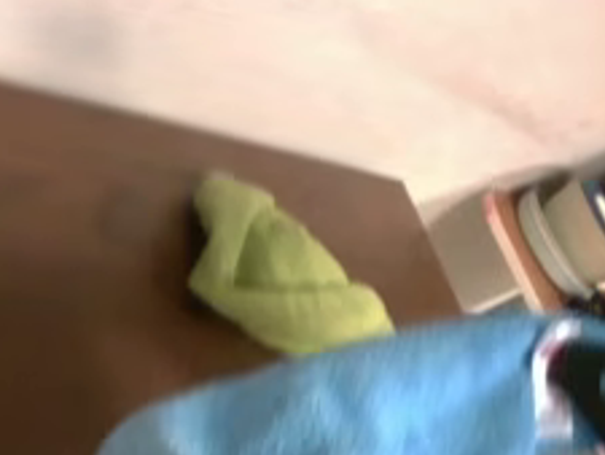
[INFO] the spot at pixel (563,100) distance from viewpoint: 43.4 in
[INFO] the spot at pixel (434,71) distance to camera: 33.8 in
[INFO] the spot at pixel (372,47) vs the spot at pixel (563,187) nearer: the spot at pixel (372,47)
